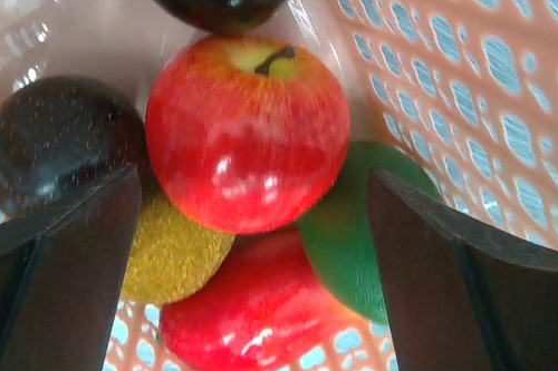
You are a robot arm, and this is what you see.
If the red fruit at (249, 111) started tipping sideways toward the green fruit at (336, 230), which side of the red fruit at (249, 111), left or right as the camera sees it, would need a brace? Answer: right
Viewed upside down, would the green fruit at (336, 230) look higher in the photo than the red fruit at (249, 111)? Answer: yes
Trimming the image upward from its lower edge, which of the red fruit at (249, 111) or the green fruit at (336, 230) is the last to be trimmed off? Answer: the red fruit
